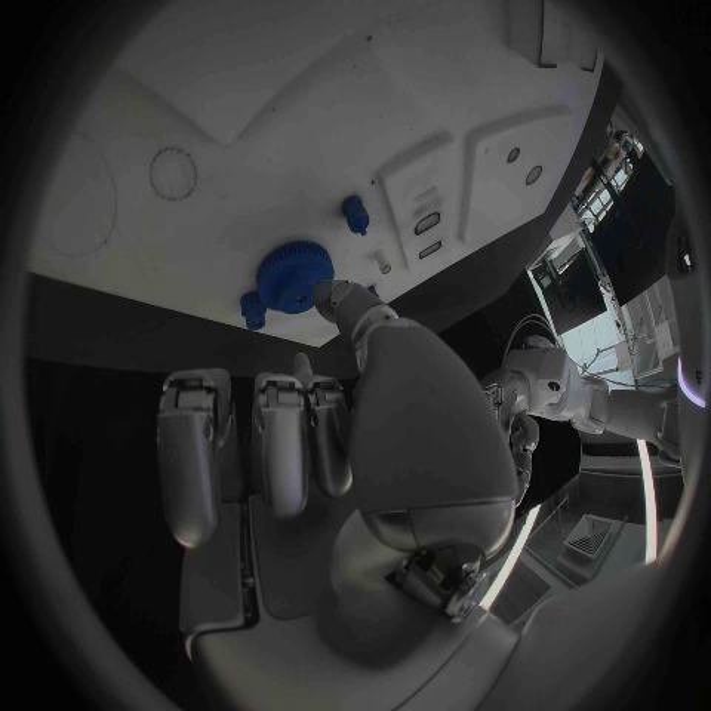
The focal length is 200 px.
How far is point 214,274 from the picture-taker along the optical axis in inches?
4.49

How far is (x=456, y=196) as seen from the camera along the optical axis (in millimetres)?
129

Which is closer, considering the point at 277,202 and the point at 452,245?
the point at 277,202

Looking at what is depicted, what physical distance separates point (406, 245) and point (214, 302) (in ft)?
0.544

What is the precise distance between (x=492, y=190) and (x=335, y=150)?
0.464 ft

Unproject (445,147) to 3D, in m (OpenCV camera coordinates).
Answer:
(0.058, -0.101, 0.088)

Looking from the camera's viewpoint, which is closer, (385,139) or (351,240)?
(385,139)

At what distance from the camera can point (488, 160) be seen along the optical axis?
0.319ft

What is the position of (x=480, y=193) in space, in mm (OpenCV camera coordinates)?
(110, -109, 126)

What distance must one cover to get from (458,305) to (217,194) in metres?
0.482

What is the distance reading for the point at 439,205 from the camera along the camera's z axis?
13.0cm

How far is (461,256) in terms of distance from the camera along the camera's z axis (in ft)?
0.732

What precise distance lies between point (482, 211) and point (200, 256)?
233mm

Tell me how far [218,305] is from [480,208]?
24.2cm

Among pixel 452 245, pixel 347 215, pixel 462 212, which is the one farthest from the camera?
pixel 452 245

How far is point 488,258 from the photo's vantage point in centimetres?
25.8

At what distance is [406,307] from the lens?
0.312 meters

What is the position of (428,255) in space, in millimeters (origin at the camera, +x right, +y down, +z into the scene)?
(80, -81, 184)

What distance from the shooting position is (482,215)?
15.5 cm

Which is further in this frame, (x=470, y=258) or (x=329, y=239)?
(x=470, y=258)

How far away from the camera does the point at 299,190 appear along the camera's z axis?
3.72 inches

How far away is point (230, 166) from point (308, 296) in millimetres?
93

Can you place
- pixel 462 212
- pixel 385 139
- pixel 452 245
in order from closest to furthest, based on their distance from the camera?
pixel 385 139 → pixel 462 212 → pixel 452 245
